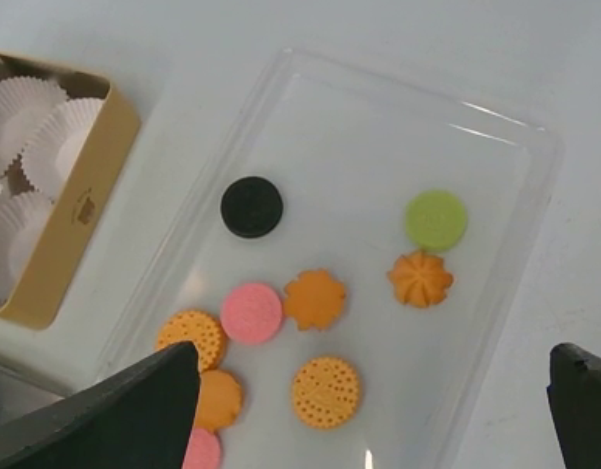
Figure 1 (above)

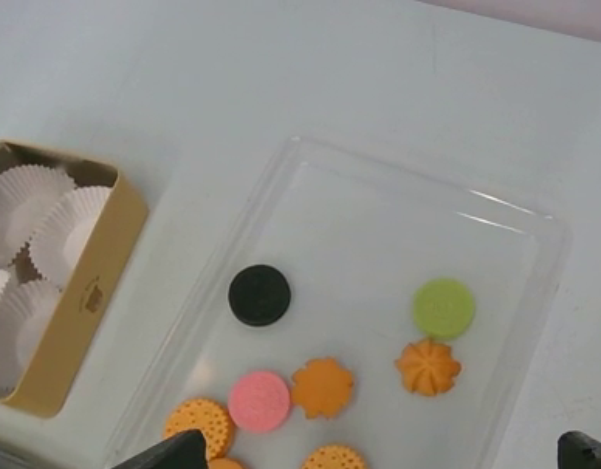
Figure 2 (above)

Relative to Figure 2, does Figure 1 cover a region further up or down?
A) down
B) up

A

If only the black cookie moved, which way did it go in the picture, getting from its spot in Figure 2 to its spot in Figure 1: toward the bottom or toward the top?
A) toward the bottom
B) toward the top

B

